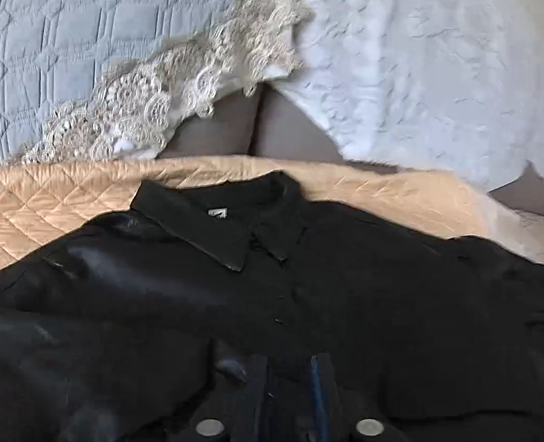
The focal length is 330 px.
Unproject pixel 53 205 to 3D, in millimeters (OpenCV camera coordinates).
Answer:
(-238, -27, 304)

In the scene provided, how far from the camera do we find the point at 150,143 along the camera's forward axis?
0.34 meters

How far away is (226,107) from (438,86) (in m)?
0.35

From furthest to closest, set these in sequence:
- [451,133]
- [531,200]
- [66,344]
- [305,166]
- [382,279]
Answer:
[531,200] → [451,133] → [305,166] → [382,279] → [66,344]

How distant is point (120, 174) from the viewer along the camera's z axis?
33.3 cm

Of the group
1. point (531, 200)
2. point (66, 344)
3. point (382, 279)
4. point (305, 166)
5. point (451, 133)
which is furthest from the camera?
point (531, 200)

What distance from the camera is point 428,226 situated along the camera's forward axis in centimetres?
45.6

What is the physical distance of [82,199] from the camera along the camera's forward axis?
31.9 cm

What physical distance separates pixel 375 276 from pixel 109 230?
0.28 meters

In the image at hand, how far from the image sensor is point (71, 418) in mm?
152

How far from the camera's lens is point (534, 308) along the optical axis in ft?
1.15

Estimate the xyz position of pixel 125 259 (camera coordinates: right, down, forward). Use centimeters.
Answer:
(-13.0, 3.0, 27.0)

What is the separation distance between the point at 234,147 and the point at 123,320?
0.27 meters

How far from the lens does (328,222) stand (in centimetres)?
38.8

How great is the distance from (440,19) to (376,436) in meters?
0.60

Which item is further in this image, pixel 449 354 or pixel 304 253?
pixel 304 253

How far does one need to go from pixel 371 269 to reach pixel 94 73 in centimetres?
36.4

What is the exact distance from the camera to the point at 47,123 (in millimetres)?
280

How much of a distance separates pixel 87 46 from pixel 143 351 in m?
0.30

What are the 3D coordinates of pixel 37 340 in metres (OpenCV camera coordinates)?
(-0.177, 0.080, 0.189)

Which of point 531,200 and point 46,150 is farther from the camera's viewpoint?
point 531,200

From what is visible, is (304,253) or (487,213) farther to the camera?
(487,213)

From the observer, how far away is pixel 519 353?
27.5 centimetres
